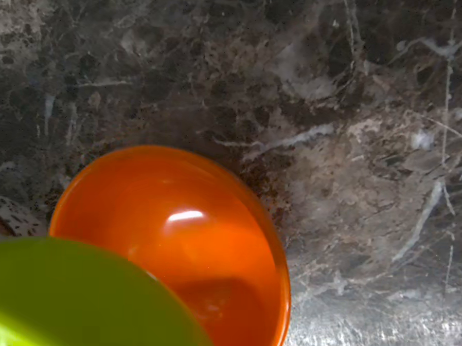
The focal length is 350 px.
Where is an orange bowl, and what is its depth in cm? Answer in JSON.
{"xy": [154, 203], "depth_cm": 17.1}
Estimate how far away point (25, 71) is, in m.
0.208
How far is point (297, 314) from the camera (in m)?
0.197
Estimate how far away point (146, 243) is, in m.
0.180
